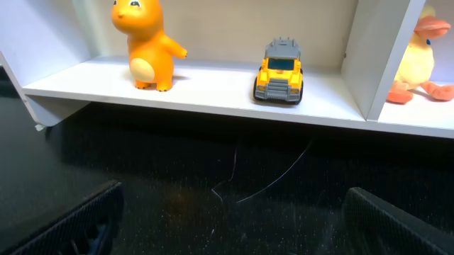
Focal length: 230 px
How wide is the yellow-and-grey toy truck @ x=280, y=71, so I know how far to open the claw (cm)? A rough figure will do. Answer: 5
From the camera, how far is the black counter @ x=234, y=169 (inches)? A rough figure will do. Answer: 13
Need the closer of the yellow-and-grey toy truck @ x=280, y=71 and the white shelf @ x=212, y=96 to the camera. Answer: yellow-and-grey toy truck
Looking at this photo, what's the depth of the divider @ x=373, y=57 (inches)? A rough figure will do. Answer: 11
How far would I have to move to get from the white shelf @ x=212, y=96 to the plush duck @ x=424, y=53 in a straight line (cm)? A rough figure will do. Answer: 29
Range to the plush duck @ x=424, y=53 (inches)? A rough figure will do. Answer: 12
